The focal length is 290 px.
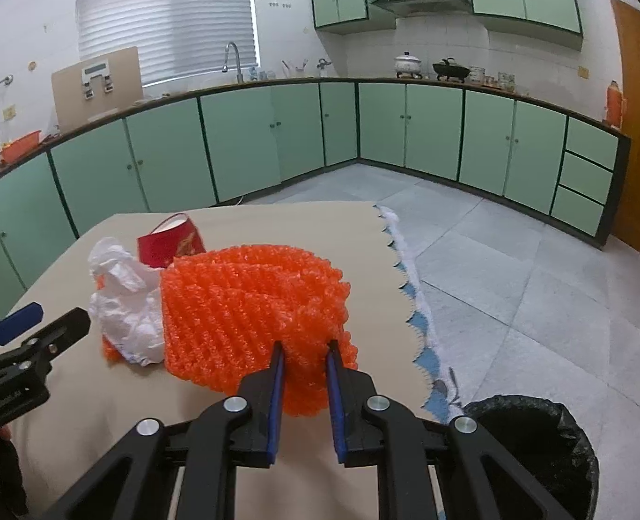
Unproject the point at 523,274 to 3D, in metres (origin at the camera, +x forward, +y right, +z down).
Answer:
(1.075, 0.929, 0.050)

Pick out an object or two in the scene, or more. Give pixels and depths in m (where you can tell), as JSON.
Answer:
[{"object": "bench", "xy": [258, 495], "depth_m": 0.116}, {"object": "black trash bin", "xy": [534, 443]}, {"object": "orange foam net", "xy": [253, 312]}]

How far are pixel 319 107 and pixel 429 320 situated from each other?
6.892ft

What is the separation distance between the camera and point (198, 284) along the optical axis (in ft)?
0.44

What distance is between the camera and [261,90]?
1561 millimetres

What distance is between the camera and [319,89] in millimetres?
1886

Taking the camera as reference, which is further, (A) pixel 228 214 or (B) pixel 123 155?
(B) pixel 123 155

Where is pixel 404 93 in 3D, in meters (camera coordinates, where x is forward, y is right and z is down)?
(1.860, 0.649, -1.265)

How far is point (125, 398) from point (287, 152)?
1953mm

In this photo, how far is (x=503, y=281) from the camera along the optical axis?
1.04 m

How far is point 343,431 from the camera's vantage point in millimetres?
64

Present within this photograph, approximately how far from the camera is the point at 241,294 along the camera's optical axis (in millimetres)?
124

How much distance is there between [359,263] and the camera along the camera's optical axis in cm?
28.9

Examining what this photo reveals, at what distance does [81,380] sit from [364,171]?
7.778 ft

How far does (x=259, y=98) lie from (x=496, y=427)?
1.90 m

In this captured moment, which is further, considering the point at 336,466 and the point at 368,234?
the point at 368,234

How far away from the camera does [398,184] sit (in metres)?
2.02

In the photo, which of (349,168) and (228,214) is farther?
(349,168)
